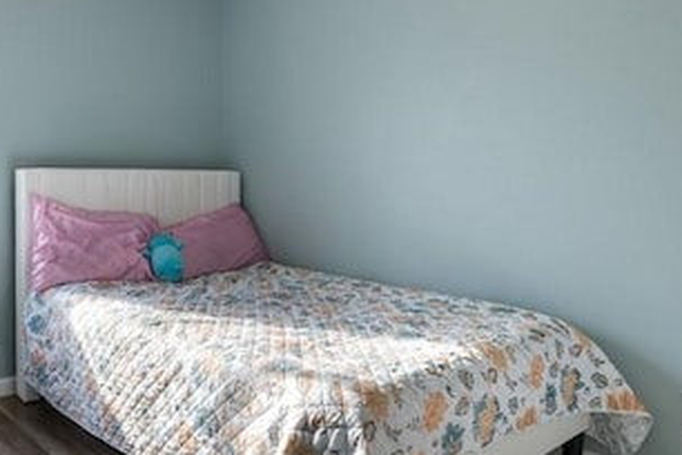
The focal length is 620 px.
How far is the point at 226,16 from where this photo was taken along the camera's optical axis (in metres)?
3.76

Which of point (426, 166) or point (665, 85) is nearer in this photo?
point (665, 85)

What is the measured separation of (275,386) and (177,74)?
2.43 meters

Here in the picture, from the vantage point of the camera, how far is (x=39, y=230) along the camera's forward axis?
2668 millimetres

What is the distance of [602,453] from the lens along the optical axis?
2635mm

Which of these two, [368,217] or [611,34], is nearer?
[611,34]

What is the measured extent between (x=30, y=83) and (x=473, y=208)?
217 cm

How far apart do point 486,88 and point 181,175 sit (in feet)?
5.36

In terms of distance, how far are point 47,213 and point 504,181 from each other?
202cm

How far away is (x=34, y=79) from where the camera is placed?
282 cm

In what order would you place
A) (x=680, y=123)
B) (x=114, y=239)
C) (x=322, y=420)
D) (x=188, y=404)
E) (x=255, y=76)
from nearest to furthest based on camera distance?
(x=322, y=420) → (x=188, y=404) → (x=680, y=123) → (x=114, y=239) → (x=255, y=76)

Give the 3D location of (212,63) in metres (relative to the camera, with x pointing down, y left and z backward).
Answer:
(-1.03, 0.81, -3.75)

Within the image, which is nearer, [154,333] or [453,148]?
[154,333]

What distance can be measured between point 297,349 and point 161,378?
45cm

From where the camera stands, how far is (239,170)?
148 inches

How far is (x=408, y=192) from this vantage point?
3.01m

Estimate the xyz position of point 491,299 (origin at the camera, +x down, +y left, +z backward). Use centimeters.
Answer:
(29, -59, -281)

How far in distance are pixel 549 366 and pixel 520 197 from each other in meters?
0.74

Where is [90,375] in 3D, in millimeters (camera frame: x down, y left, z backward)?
(563, 946, -2223)

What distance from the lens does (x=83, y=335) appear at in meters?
2.28

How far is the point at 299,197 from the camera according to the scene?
345cm

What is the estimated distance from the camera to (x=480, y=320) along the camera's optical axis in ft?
7.89

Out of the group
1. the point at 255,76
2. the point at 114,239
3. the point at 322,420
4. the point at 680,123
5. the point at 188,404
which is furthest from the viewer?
the point at 255,76
